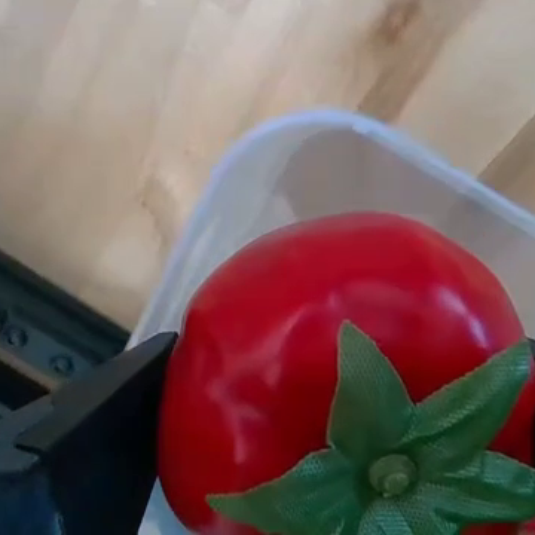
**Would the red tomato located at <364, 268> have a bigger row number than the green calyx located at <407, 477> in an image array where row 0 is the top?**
no

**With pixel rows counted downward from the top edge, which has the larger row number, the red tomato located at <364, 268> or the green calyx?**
the green calyx

